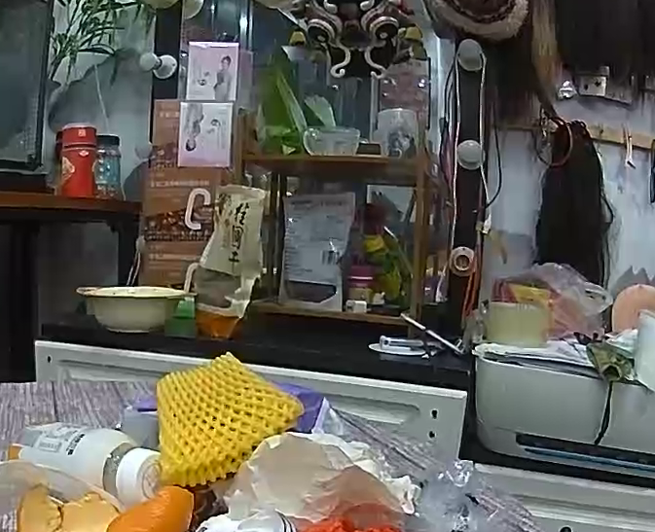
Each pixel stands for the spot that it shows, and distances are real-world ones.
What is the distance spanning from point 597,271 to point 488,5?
0.557m

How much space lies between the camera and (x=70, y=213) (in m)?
1.221

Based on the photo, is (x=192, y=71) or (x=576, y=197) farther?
(x=192, y=71)

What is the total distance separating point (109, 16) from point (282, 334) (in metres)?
0.999

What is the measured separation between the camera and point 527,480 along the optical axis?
0.827m

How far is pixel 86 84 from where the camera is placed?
148.3 centimetres

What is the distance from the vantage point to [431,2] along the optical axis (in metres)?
1.119

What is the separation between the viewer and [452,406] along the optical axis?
2.781 ft

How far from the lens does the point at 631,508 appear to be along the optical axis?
2.579ft

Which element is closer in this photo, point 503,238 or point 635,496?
point 635,496

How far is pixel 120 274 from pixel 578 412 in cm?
105.3

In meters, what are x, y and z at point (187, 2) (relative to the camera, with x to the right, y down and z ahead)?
(-0.316, -0.668, 1.351)

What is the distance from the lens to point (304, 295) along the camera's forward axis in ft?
3.733

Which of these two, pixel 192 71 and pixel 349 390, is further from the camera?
pixel 192 71

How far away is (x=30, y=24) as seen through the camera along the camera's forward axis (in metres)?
1.198

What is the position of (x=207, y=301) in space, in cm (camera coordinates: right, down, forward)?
(-20.4, 5.9, 101.1)

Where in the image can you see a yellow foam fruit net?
(219, 414)

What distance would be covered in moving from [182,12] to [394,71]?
542 millimetres

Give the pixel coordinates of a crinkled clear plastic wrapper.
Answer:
(454,507)
